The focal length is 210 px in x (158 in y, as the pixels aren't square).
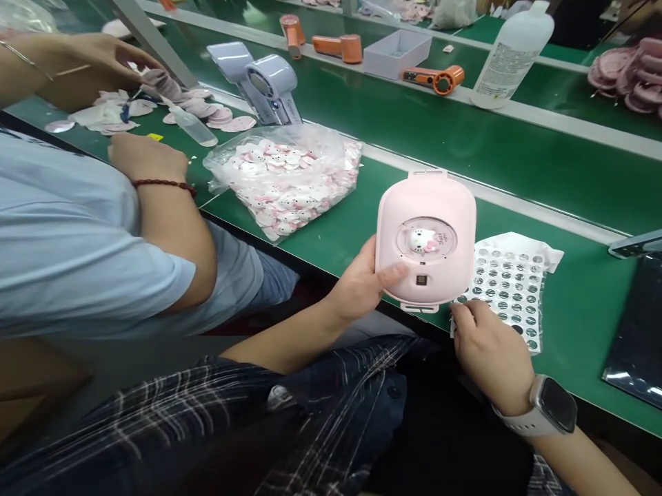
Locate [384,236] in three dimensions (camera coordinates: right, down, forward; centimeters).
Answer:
(5.5, -1.5, 21.0)

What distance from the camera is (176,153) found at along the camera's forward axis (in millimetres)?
400

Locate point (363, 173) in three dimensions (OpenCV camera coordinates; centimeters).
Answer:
(6.6, -19.6, 42.0)

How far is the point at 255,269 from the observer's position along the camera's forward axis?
514 mm

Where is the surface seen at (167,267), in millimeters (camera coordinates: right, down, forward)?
(-175, 28, 288)

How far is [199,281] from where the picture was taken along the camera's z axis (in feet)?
1.090

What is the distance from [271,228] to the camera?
0.372 meters

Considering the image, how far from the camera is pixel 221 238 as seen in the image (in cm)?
50.8

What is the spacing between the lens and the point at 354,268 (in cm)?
22.1

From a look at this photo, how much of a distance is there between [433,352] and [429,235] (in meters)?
0.373

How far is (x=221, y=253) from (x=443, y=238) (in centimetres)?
42.9

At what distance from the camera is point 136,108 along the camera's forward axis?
0.583m

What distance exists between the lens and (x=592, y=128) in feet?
1.285

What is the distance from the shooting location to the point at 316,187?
35.2 cm

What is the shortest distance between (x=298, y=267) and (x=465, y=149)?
0.691 metres
